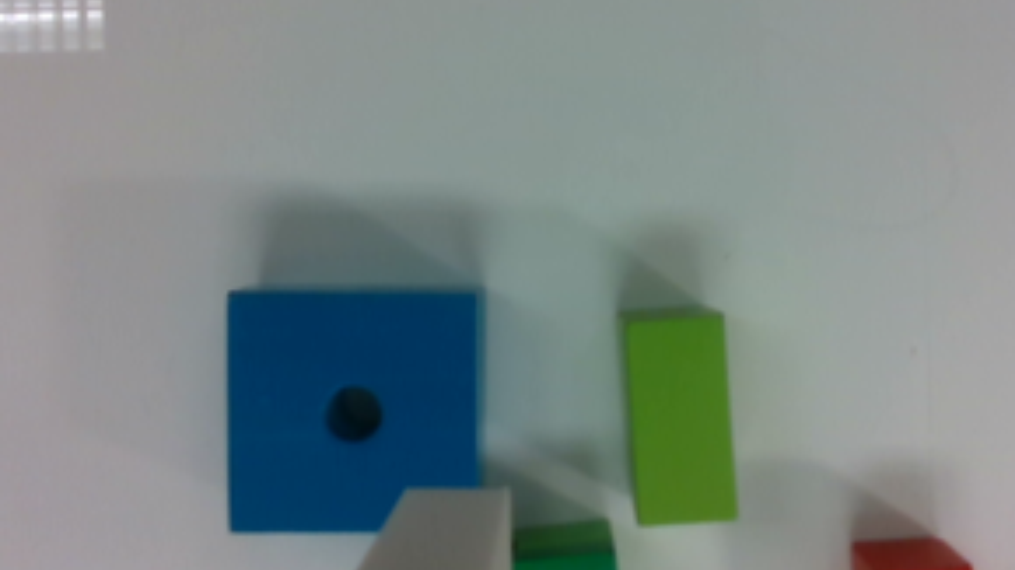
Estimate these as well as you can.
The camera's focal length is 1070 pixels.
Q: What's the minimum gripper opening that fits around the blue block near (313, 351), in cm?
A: approximately 7.0 cm
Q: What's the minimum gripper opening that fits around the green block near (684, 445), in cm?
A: approximately 2.8 cm
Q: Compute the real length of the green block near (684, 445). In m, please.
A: approximately 0.060 m
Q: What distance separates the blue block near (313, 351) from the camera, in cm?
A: approximately 30.2 cm
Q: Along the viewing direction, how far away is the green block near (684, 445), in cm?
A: approximately 30.5 cm
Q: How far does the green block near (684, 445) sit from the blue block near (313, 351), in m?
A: approximately 0.108 m
